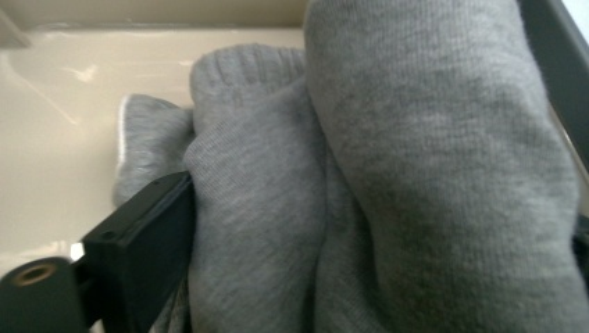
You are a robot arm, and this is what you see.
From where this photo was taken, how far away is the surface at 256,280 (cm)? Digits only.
7.2
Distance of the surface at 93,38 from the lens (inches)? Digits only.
5.5
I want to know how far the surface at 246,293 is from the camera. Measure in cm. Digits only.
7.1
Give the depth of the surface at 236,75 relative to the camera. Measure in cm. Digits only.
10.0
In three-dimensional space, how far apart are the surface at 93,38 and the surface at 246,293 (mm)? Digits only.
142
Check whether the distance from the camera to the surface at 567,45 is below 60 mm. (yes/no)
No
